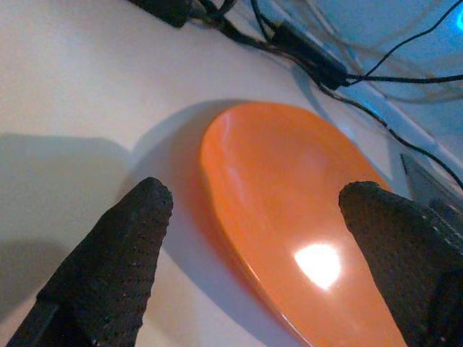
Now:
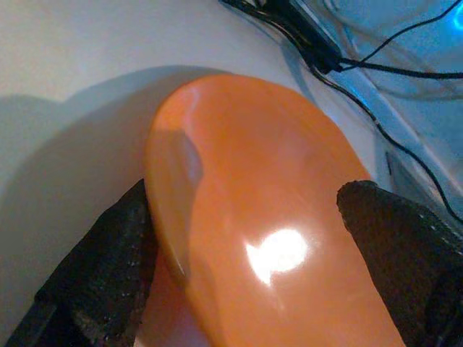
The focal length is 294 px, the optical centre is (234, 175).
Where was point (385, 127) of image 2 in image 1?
[398, 131]
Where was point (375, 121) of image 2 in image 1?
[386, 127]
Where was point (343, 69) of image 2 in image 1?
[350, 83]
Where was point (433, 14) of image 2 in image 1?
[428, 25]
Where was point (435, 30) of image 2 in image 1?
[431, 40]
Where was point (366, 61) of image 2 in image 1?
[370, 74]
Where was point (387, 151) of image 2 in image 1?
[402, 153]
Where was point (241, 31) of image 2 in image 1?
[256, 64]
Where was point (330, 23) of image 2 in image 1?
[333, 45]
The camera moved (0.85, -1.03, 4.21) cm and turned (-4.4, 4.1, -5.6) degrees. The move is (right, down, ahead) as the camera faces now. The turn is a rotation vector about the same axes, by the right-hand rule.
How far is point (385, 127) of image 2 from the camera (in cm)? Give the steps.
Match in image 1: (398, 131)
Lens distortion: small
Without the rotation = (398, 131) rotated by (4.4, -4.1, 5.6) degrees = (378, 125)
Disparity in x = 378 - 385 = -7 px, too small to triangulate
Depth ≈ 46.6 cm
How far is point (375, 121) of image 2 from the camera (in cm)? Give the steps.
Match in image 1: (386, 127)
Lens distortion: small
Without the rotation = (386, 127) rotated by (4.4, -4.1, 5.6) degrees = (367, 119)
Disparity in x = 367 - 375 = -8 px, too small to triangulate
Depth ≈ 44.7 cm
